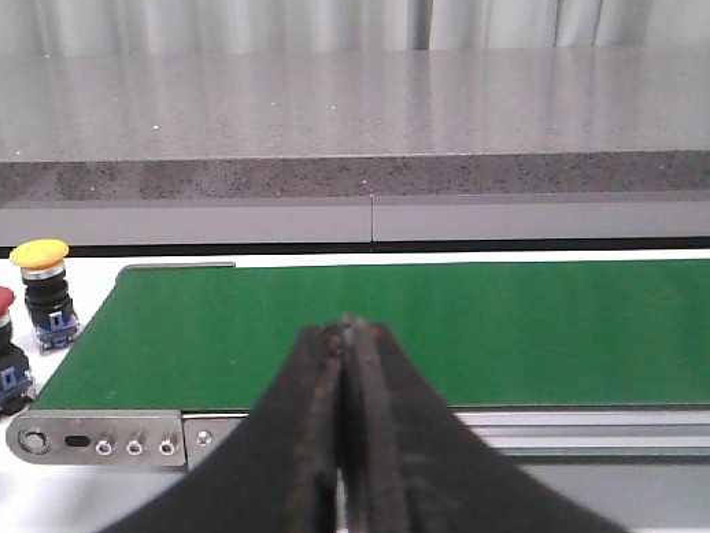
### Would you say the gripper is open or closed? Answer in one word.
Closed

### how far away is the green belt at (x=447, y=329) from the camera in this shot
14.8 inches

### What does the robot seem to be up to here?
Unclear; perhaps working at a conveyor

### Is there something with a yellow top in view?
Yes, on the left

